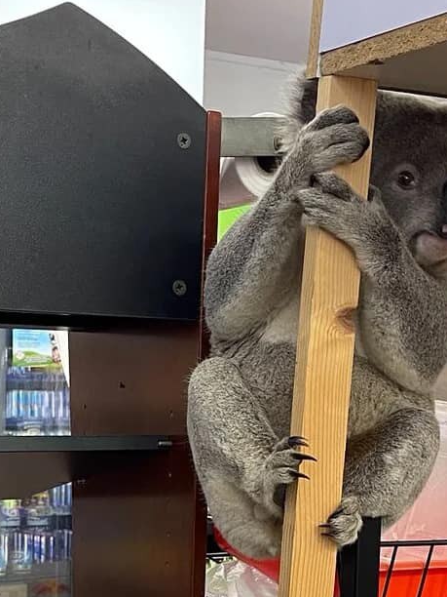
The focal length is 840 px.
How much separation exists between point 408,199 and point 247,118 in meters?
0.36

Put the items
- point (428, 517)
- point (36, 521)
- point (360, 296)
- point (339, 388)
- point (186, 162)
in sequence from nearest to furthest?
1. point (339, 388)
2. point (360, 296)
3. point (186, 162)
4. point (428, 517)
5. point (36, 521)

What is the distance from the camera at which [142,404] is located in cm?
117

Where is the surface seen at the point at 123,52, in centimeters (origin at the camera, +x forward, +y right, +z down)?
(98, -12, -29)

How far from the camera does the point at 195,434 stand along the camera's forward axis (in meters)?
0.94

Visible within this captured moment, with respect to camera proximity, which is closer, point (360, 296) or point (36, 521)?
point (360, 296)

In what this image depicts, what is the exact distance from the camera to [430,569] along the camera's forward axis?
3.64 ft

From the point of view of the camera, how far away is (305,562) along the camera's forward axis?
691mm

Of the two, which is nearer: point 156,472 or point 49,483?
point 156,472

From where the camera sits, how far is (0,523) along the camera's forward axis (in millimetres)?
2477

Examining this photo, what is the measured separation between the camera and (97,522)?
1.37 meters

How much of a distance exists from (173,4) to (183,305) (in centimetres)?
141

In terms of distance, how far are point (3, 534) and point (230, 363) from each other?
1.74 meters

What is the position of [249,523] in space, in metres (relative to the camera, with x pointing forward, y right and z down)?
(0.94, 0.03, 0.25)

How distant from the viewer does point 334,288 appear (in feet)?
2.30

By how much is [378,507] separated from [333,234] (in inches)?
11.6

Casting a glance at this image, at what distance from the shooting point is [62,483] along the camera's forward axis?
1.41 m

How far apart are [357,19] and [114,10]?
1610 millimetres

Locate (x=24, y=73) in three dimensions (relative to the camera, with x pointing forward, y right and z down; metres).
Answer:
(0.92, -0.22, -0.25)

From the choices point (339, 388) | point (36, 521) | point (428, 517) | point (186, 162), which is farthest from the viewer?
point (36, 521)

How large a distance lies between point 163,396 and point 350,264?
46 centimetres

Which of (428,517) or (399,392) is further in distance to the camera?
(428,517)

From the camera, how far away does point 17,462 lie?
3.78 ft
